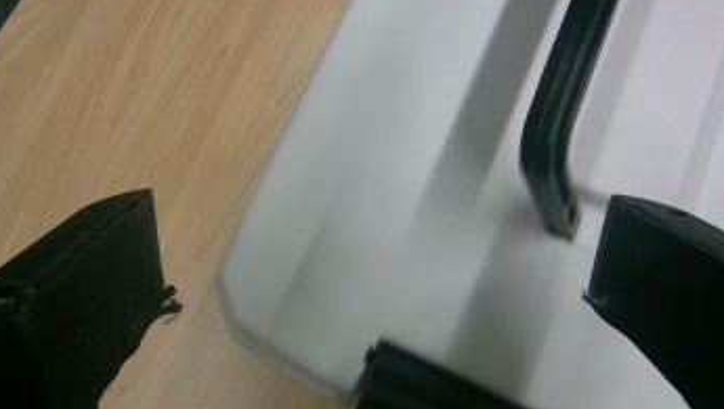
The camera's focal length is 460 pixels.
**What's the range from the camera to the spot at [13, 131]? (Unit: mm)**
323mm.

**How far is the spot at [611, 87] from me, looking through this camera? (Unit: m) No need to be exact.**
0.14m.

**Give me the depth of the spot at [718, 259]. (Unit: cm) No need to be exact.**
7cm.

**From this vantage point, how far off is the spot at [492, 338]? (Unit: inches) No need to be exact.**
5in.

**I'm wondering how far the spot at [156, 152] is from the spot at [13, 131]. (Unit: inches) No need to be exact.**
5in.

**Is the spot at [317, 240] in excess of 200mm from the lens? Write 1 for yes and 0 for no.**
0

